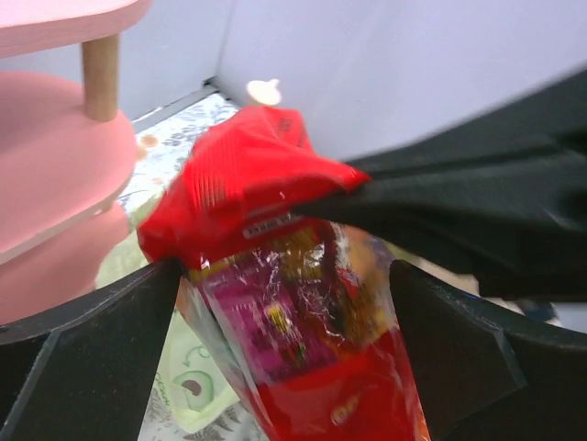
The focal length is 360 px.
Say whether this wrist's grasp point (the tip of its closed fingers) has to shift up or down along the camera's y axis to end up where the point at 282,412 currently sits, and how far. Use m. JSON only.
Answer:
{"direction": "down", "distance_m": 0.053}

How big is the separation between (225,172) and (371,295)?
0.07 meters

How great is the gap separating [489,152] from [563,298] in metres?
0.06

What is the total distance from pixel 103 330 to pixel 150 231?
42mm

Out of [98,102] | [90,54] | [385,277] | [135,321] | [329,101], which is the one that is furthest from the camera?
[329,101]

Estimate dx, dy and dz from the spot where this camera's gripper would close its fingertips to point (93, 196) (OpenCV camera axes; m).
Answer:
(-0.168, -0.042, 0.164)

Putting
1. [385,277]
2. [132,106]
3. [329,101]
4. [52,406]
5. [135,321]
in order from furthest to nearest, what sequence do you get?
[329,101] → [132,106] → [385,277] → [135,321] → [52,406]

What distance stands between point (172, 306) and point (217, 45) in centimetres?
71.7

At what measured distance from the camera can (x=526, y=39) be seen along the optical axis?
50.6 centimetres

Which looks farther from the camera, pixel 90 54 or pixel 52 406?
pixel 90 54

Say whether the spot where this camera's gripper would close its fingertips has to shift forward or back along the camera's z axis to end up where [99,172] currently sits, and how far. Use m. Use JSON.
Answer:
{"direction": "forward", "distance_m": 0.178}

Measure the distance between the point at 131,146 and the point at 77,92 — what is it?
0.09 metres

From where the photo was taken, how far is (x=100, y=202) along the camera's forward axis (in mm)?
315

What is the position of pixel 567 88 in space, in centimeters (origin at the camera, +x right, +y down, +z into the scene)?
(7.0, -3.4, 8.9)

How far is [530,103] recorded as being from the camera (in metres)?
0.09

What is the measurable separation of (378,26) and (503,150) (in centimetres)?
58.7

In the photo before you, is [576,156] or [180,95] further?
[180,95]

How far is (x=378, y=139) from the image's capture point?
70.1 cm

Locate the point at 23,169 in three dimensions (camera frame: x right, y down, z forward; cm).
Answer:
(-22.3, -4.6, 30.1)

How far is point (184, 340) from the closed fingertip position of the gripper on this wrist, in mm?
365

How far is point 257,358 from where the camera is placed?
5.08 inches

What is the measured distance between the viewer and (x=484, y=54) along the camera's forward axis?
540 millimetres

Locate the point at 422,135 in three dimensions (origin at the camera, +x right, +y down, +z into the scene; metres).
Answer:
(0.249, -0.161, 0.655)

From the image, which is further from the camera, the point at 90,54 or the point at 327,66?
the point at 327,66

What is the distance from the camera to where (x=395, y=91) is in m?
0.63

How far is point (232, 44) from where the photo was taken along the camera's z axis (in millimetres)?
735

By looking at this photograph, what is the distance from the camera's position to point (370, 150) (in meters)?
0.72
